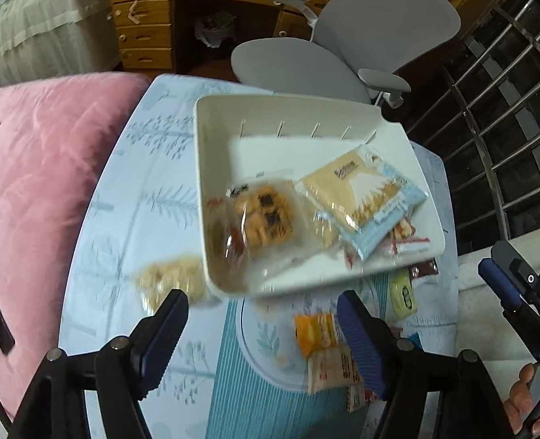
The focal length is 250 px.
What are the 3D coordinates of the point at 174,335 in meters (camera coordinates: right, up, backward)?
(-0.040, -0.048, -0.090)

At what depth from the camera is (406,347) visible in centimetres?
7.1

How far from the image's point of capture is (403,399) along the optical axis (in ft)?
0.164

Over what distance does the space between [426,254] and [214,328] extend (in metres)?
0.303

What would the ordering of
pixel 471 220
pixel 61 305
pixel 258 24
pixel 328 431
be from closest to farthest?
pixel 328 431, pixel 61 305, pixel 471 220, pixel 258 24

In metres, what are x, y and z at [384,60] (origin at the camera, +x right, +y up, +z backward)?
(0.384, 0.529, -0.634)

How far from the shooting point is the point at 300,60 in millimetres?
783

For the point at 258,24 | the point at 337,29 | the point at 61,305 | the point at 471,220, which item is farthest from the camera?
the point at 258,24

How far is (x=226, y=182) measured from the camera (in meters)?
0.337

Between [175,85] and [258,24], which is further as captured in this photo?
[258,24]

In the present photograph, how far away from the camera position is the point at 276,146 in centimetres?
37.6

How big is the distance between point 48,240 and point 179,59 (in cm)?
123.1

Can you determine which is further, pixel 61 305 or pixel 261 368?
pixel 61 305

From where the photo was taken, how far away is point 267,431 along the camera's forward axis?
23.7cm

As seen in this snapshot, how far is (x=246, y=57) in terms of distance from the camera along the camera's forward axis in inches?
29.15

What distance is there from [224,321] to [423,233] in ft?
1.023

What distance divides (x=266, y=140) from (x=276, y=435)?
1.426ft

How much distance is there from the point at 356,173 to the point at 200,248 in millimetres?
229

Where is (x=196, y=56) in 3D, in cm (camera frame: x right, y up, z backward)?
(-46.1, 105.4, -129.1)

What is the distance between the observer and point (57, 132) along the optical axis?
425 mm

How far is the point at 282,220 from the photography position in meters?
0.289

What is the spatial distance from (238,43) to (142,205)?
1535 millimetres

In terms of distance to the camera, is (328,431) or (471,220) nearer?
(328,431)
